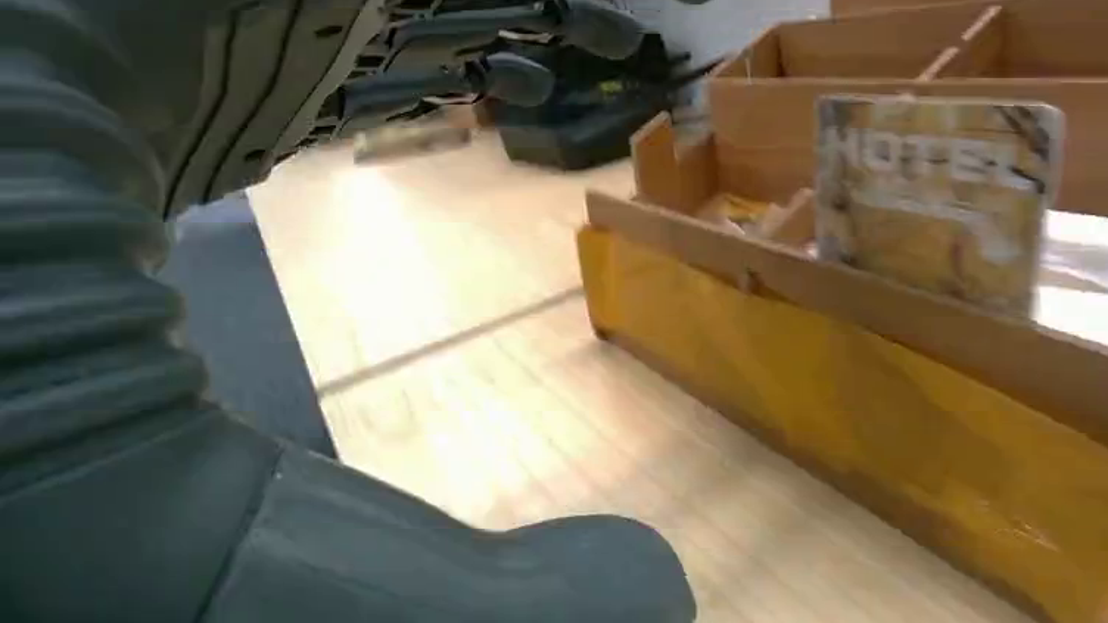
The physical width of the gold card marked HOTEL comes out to 5.2 centimetres.
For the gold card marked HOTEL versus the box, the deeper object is the box.
